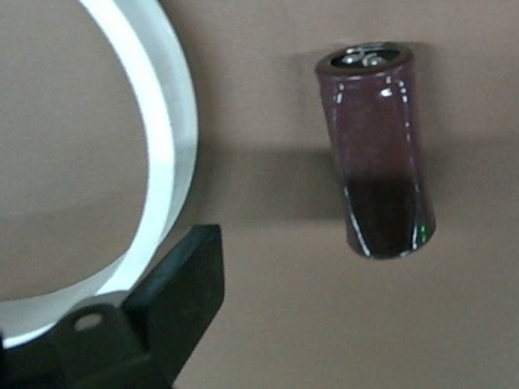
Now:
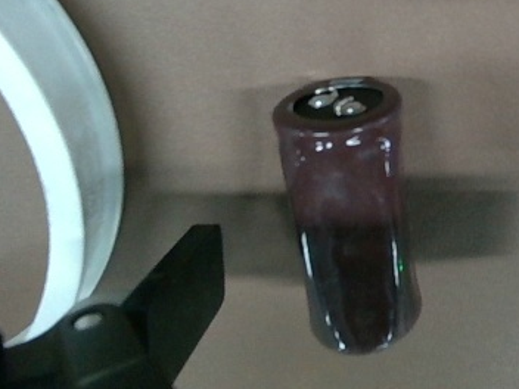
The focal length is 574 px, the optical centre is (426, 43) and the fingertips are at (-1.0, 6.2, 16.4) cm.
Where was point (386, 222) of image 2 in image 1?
[405, 148]
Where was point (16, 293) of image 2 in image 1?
[114, 231]
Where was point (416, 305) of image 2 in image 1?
[430, 222]
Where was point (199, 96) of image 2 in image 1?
[256, 61]
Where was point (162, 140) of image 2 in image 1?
[228, 100]
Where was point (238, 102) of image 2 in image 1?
[286, 65]
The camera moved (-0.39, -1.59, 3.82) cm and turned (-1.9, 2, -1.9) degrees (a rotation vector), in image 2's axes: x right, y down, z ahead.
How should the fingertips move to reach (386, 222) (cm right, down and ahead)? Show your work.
Match in image 1: (405, 148)
Lens distortion: small
Without the rotation = (405, 148) rotated by (1.9, -2, 1.9) degrees = (382, 128)
Parallax in y = 128 - 222 = -94 px
Pixels from centre = 128 - 43 = 85 px
Depth = (focal length * move down - pixels from centre * move ahead) / parallax = (574 * (-1.59) - 85 * 3.82) / (-94) = (-912.66 - 324.7) / (-94) = -1237.36 / (-94) = 13.2 cm
Right of the camera = (x - centre x) * depth / focal length = (386 - 426) * 13.2 / 574 = -0.9 cm
Down from the camera = (y - centre y) * depth / focal length = (222 - 43) * 13.2 / 574 = 4.1 cm
From the fingertips = (right, down, depth) - fingertips = (-0.9, 4.1, 13.2) - (-1.0, 6.2, 16.4) = (0.1, -2.1, -3.2) cm
Between the fingers? no
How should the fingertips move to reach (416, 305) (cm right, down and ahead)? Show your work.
Match in image 1: (430, 222)
Lens distortion: small
Without the rotation = (430, 222) rotated by (1.9, -2, 1.9) degrees = (404, 201)
Parallax in y = 201 - 305 = -104 px
Pixels from centre = 201 - 43 = 158 px
Depth = (focal length * move down - pixels from centre * move ahead) / parallax = (574 * (-1.59) - 158 * 3.82) / (-104) = (-912.66 - 603.56) / (-104) = -1516.22 / (-104) = 14.6 cm
Right of the camera = (x - centre x) * depth / focal length = (416 - 426) * 14.6 / 574 = -0.3 cm
Down from the camera = (y - centre y) * depth / focal length = (305 - 43) * 14.6 / 574 = 6.7 cm
From the fingertips = (right, down, depth) - fingertips = (-0.3, 6.7, 14.6) - (-1.0, 6.2, 16.4) = (0.7, 0.5, -1.8) cm
Between the fingers? yes
